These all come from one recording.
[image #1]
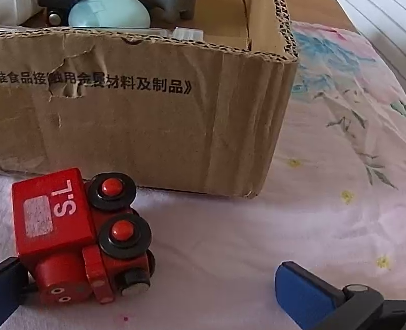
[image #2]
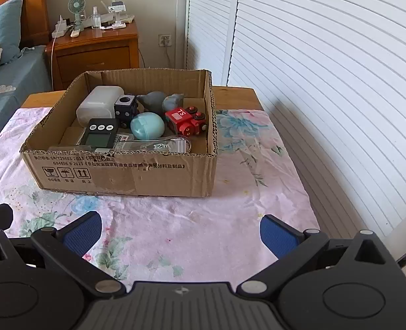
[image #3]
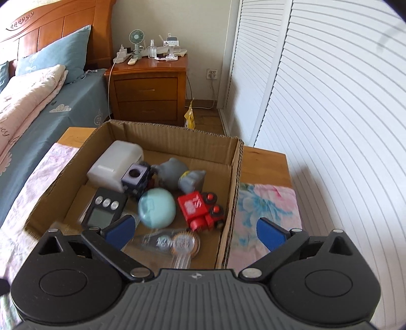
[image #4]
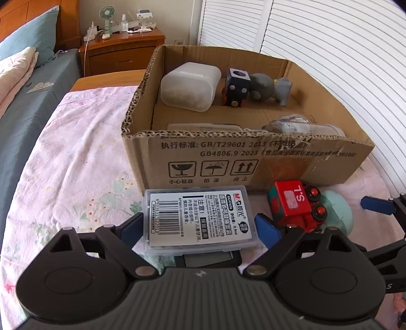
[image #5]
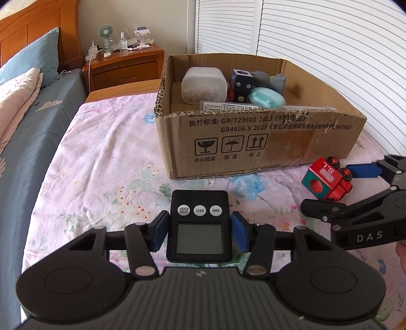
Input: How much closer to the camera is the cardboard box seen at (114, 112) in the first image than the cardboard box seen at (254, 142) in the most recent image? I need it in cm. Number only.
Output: 2.8
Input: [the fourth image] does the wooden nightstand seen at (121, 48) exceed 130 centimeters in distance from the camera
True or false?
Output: False.
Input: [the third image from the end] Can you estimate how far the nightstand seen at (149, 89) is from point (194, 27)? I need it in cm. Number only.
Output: 58.5
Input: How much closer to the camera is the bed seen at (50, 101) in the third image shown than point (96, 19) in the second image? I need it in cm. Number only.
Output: 37.5
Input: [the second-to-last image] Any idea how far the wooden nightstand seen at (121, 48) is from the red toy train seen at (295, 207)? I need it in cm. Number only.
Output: 103.9
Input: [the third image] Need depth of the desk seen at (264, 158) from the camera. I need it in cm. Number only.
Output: 37.8
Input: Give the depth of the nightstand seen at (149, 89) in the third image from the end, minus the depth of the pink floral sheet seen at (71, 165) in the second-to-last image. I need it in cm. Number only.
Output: 80.2
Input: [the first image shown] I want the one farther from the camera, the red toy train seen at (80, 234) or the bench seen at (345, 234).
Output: bench
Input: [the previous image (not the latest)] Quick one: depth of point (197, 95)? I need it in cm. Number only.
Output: 21.0
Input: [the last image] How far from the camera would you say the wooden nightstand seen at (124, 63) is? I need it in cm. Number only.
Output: 84.9
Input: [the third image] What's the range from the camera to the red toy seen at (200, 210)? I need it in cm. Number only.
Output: 23.2
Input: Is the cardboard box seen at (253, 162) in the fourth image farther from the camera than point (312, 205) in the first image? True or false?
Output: False.
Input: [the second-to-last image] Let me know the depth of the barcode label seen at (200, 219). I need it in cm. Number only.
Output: 13.8
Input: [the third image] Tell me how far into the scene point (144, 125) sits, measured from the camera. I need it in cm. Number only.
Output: 31.3
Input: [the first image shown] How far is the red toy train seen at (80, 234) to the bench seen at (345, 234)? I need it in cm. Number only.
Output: 12.0
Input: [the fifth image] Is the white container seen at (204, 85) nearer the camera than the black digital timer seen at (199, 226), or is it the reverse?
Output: black digital timer
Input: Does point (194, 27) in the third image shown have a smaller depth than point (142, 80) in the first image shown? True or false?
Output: False.
